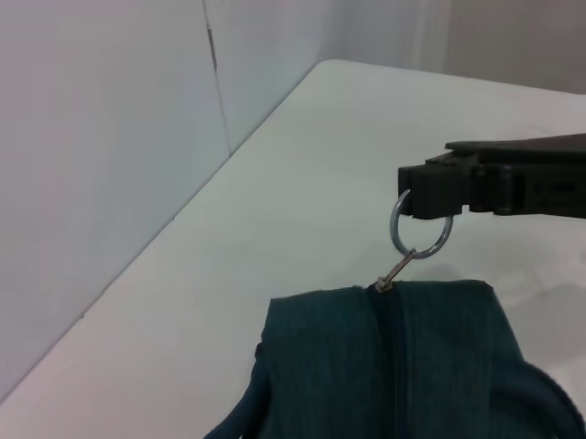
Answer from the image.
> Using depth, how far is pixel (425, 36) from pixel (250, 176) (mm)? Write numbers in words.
seven hundred seventy-six millimetres
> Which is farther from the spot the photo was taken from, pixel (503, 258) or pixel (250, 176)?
pixel (250, 176)
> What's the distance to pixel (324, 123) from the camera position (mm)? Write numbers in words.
six hundred sixty-one millimetres
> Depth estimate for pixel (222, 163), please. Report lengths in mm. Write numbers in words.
six hundred six millimetres
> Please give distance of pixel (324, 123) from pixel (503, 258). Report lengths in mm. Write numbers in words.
two hundred sixty-six millimetres
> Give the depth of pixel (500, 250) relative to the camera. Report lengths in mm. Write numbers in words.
five hundred three millimetres
